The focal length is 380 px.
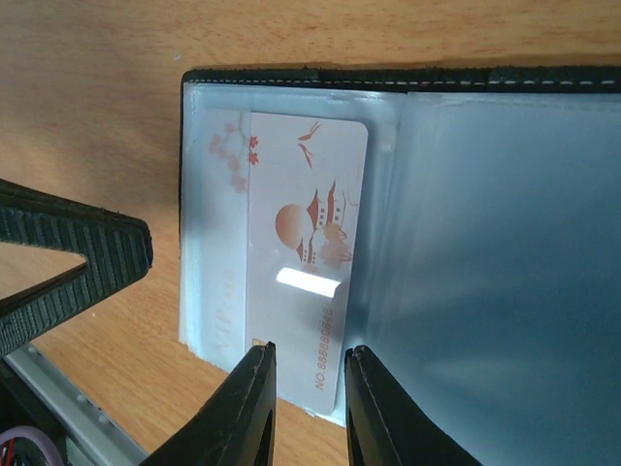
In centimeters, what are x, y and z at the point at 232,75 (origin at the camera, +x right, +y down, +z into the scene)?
(-2.3, -4.8, 11.7)

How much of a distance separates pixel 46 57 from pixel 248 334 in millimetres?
176

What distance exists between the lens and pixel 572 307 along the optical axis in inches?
2.81

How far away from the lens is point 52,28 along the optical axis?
179mm

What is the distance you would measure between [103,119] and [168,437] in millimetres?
157

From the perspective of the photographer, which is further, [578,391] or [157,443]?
[157,443]

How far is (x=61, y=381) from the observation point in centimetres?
29.0

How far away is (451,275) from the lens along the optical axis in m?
0.084

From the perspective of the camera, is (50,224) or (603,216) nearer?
(603,216)

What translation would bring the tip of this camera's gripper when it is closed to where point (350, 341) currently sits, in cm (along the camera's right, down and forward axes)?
(1.1, -0.3, 1.0)

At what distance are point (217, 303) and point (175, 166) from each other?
2.19 inches

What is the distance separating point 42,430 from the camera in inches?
10.61

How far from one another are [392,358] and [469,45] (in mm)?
76

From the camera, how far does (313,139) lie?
97 mm

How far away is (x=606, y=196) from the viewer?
0.065 m

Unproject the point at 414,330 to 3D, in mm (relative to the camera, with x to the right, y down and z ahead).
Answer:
(26, 25, 93)

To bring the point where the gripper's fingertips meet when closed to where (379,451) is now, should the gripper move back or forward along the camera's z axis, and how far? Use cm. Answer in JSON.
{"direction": "back", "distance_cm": 3.5}

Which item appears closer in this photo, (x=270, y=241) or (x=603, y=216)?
(x=603, y=216)

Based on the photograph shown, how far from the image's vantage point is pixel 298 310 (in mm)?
111

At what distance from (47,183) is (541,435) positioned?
251 millimetres

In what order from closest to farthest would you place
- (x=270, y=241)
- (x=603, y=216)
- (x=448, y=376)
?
(x=603, y=216), (x=448, y=376), (x=270, y=241)

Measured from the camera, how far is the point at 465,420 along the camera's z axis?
9.2cm

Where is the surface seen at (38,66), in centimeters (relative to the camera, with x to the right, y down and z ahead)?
(-13.9, -8.5, 19.5)

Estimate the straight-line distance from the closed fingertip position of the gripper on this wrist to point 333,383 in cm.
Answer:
2.0

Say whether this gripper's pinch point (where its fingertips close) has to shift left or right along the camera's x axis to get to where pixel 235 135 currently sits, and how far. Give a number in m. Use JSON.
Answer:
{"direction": "left", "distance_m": 0.022}

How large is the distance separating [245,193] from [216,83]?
3.6cm

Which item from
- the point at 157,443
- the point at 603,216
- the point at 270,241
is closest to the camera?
the point at 603,216
